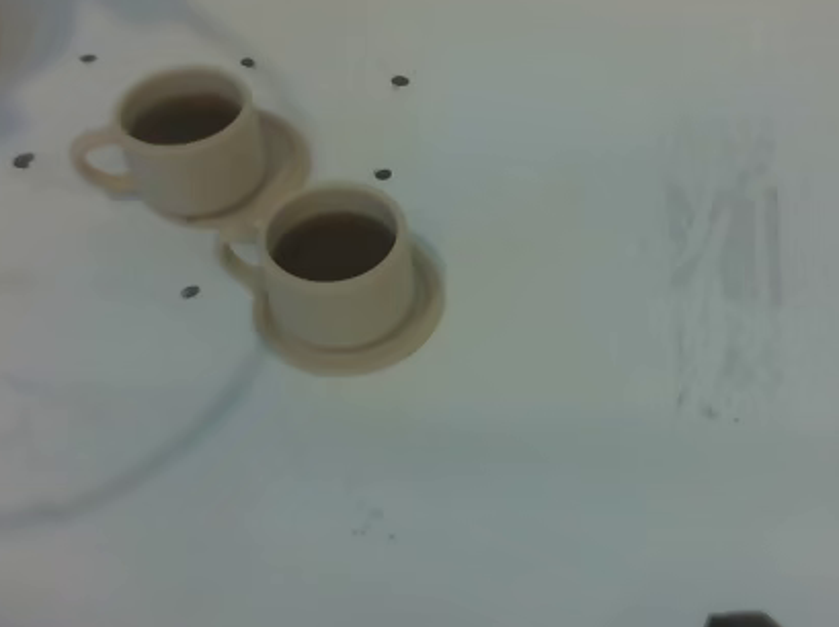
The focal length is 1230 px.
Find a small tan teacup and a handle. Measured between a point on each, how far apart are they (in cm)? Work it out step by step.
Small tan teacup: pixel (187, 130), depth ~ 53.9 cm
Handle: pixel (124, 181), depth ~ 56.2 cm
Gap in the image plane ~ 3.8 cm
Depth gap = 56.2 - 53.9 = 2.3 cm
Total distance = sqrt(gap in the image plane**2 + depth gap**2) = sqrt(3.8**2 + 2.3**2) = 4.4 cm
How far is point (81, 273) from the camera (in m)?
0.528
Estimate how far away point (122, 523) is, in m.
0.444
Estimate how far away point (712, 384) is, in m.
0.464
